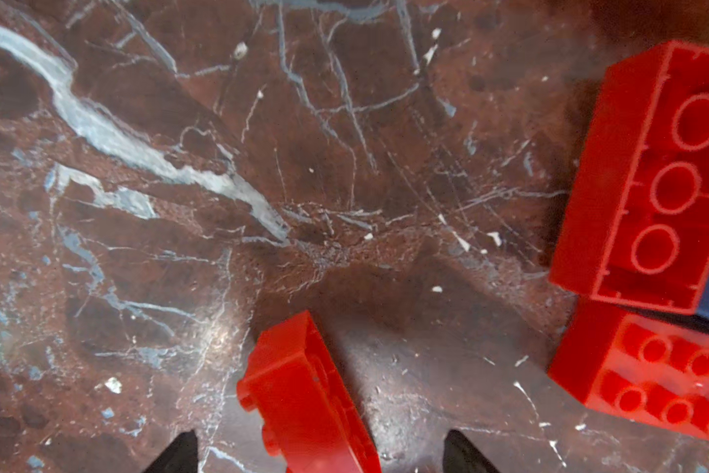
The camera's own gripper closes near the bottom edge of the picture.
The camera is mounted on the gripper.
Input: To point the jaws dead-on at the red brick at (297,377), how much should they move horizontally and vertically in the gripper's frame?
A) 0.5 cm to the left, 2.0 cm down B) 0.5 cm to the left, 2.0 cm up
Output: B
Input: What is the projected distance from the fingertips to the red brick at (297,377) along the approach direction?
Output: 0.7 cm
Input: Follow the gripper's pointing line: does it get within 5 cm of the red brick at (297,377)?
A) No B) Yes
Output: B
